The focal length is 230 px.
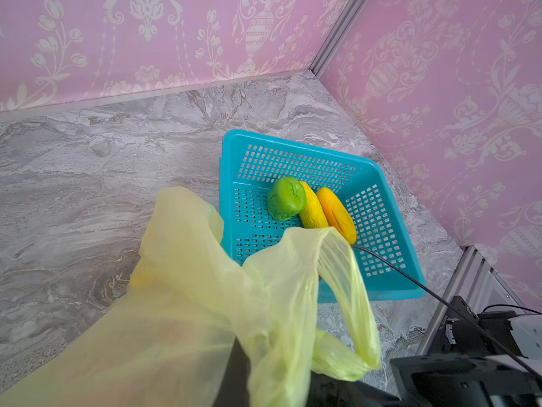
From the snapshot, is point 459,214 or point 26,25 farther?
point 459,214

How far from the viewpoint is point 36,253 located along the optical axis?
282 mm

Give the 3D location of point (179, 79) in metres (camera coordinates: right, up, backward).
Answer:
(-0.219, 0.275, -0.523)

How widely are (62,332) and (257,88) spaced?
624mm

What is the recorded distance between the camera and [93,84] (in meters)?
0.408

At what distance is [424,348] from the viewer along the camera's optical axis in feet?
1.596

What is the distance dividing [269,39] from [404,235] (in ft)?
1.802

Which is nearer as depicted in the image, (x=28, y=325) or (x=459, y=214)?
(x=28, y=325)

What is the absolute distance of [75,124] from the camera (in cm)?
37.5

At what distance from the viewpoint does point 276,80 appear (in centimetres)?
69.4

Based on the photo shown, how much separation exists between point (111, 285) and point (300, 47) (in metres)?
0.762

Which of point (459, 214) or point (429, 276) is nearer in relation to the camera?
point (429, 276)

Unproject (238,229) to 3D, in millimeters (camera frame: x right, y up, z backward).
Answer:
(-62, -45, -425)

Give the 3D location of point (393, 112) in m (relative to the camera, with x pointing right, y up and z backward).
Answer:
(0.379, 0.267, -0.741)

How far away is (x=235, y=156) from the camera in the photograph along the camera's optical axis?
1.356 ft

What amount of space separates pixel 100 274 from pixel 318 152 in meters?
0.409

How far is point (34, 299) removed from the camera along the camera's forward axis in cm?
26.4

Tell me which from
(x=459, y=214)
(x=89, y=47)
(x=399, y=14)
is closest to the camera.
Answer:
(x=89, y=47)

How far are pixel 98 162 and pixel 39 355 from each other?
0.853 ft

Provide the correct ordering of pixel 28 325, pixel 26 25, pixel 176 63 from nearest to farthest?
pixel 28 325, pixel 26 25, pixel 176 63

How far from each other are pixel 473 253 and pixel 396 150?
0.351 m

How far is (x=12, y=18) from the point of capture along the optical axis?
27.7 centimetres

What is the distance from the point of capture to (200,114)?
1.661 ft
